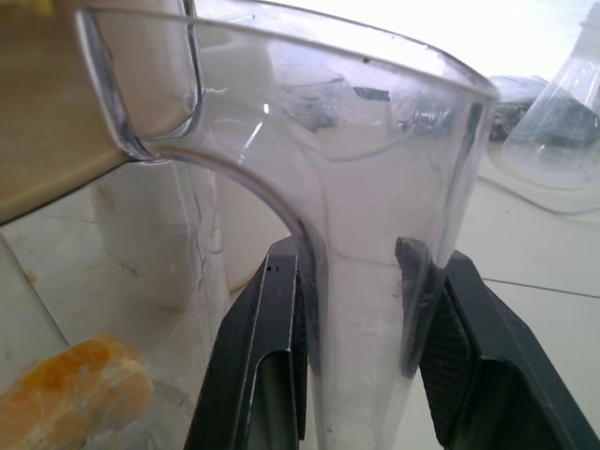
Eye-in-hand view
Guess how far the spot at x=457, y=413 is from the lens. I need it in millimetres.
I'd say 64 mm.
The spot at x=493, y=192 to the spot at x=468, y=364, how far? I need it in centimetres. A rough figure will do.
About 31 cm apart.
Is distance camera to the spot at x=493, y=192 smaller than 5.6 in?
nope
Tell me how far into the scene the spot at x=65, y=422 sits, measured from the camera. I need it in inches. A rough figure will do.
It's roughly 4 in from the lens.
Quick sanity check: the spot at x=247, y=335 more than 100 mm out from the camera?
nope
